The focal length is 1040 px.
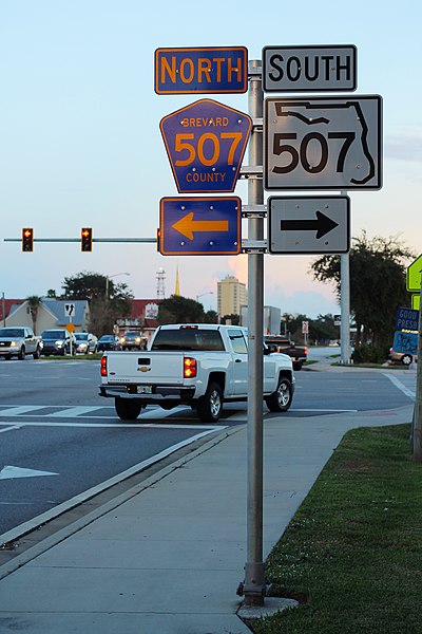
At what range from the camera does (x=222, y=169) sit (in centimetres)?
650

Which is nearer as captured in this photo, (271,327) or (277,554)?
(277,554)

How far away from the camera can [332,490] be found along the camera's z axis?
34.5 feet

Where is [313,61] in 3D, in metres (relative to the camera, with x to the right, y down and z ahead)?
(0.64, -1.59, 6.50)

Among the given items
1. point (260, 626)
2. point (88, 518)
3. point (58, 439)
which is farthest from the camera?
point (58, 439)

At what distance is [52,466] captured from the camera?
13508 millimetres

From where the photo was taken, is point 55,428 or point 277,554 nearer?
point 277,554

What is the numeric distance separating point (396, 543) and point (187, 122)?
362cm

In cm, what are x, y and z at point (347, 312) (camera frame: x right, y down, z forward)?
(623, -22, 4747)

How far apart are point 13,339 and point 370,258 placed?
68.7ft

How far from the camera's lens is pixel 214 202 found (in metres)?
6.52

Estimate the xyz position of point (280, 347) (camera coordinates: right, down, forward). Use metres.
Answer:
(2.99, 1.30, 45.06)

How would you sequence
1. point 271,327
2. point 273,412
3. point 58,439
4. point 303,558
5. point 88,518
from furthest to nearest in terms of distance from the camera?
point 271,327 > point 273,412 > point 58,439 > point 88,518 > point 303,558

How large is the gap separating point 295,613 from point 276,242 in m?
2.19

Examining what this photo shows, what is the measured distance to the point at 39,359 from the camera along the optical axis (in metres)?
54.4

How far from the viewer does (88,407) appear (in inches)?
891

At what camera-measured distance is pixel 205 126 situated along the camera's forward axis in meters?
6.51

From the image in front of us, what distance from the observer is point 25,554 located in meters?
7.90

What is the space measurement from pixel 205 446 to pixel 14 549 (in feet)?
22.5

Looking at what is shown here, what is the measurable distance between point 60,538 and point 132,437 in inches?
333

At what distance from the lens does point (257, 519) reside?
6.37 meters

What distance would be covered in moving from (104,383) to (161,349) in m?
1.92

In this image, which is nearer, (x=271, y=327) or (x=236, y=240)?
(x=236, y=240)
